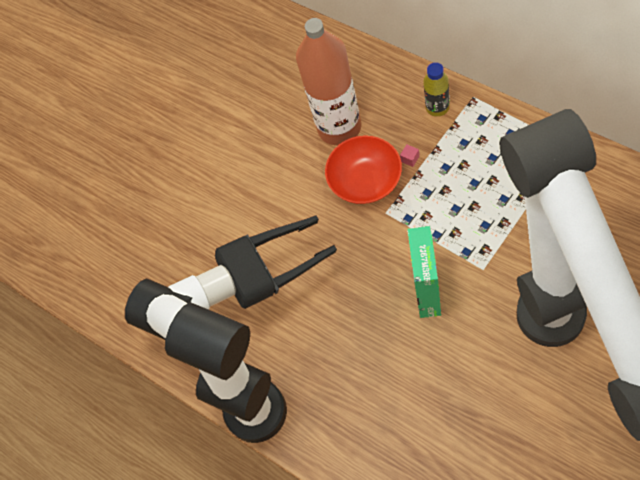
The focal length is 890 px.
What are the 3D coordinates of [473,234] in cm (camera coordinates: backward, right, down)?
(-159.5, 27.6, -1.0)

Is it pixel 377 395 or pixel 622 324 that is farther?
pixel 377 395

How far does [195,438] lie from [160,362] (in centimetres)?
76.9

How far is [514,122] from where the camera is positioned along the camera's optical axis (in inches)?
66.09

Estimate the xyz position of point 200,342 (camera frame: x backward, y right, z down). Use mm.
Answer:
(-1177, -159, 136)

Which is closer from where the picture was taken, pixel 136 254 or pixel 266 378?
pixel 266 378

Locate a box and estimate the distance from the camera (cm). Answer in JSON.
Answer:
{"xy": [424, 271], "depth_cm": 139.7}

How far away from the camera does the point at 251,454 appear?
225.5 cm

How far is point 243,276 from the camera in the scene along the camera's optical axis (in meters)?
1.45

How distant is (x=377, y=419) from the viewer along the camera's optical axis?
148.2cm

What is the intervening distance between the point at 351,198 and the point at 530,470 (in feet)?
1.88

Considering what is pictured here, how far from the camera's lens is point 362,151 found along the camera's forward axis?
1686mm

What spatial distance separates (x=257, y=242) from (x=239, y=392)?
0.28 m

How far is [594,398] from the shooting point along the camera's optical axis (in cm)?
144.2

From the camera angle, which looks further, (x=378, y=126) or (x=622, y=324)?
(x=378, y=126)

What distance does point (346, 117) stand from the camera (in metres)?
1.64

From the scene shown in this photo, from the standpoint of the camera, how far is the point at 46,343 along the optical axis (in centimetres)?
247.6

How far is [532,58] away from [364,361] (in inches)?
32.93
